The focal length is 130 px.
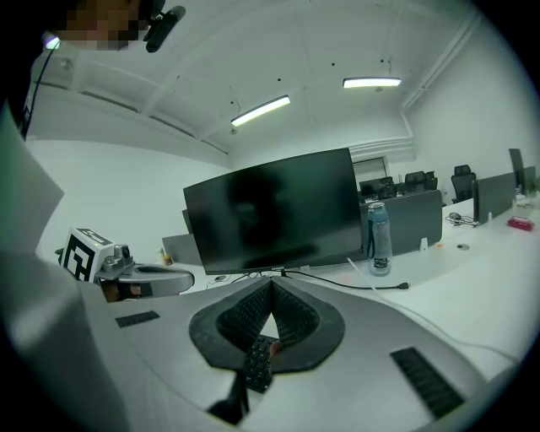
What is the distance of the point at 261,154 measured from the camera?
3500 millimetres

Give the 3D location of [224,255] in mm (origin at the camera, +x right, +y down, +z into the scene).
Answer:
(-177, 152, 448)

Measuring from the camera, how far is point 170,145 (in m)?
2.075

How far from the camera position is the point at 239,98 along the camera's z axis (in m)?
2.096

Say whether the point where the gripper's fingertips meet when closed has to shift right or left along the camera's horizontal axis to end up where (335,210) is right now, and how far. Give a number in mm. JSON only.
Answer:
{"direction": "right", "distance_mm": 211}

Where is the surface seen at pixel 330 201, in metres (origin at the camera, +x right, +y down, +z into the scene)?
(0.185, -0.042, 0.386)

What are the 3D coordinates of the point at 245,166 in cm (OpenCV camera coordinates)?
(-81.2, -147.7, 375.9)

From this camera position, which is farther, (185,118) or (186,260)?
(185,118)

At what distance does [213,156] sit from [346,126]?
12.101 ft

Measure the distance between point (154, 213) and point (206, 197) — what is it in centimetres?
204.2

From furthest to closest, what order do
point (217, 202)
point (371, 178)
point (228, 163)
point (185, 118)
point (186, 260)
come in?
point (228, 163), point (371, 178), point (185, 118), point (186, 260), point (217, 202)

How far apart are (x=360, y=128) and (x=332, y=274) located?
368.8 cm

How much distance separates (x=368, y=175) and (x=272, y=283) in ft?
13.457

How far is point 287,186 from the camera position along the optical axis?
0.393 m

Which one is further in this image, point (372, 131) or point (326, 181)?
point (372, 131)

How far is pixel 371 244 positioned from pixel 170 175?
295.0 cm

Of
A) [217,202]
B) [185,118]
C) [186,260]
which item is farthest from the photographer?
[185,118]

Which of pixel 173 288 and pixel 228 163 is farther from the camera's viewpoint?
pixel 228 163

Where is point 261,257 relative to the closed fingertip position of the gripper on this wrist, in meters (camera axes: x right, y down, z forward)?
(-0.032, 0.099, 0.327)

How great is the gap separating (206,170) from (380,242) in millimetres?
3545

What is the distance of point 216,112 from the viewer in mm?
2344

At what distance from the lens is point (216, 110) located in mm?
2265

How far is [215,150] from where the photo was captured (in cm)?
344.7

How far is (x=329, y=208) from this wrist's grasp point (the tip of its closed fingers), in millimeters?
348

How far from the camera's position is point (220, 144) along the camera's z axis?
356.9 centimetres

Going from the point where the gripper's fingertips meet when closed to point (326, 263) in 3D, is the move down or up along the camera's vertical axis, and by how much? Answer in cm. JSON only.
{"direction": "down", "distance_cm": 17.0}

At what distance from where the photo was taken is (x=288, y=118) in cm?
291.4
